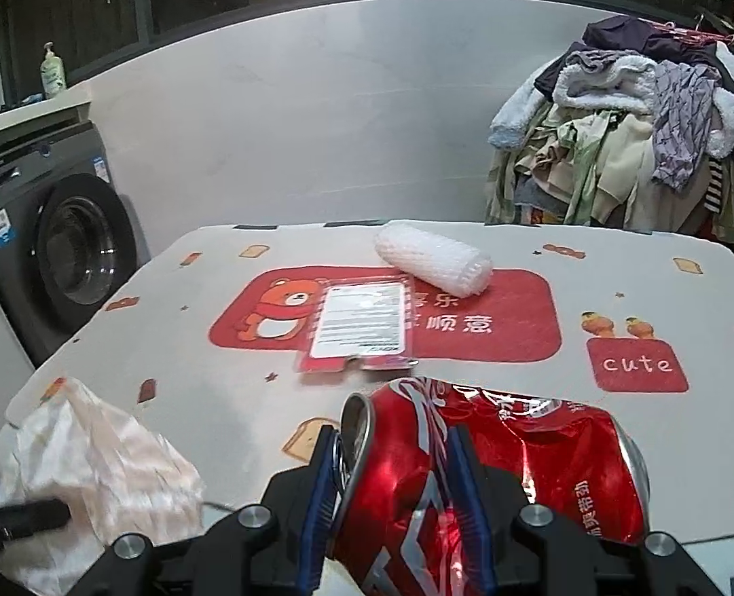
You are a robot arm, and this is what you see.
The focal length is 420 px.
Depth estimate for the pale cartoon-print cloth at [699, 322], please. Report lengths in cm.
35 centimeters.
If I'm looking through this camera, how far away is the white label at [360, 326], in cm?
41 centimeters.
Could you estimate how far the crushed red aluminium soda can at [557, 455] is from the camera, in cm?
11 centimeters.
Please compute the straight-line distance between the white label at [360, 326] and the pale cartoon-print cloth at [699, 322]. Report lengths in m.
0.37 meters.
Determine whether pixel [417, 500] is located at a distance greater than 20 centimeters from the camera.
No.
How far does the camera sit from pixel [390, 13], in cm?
102 centimeters.
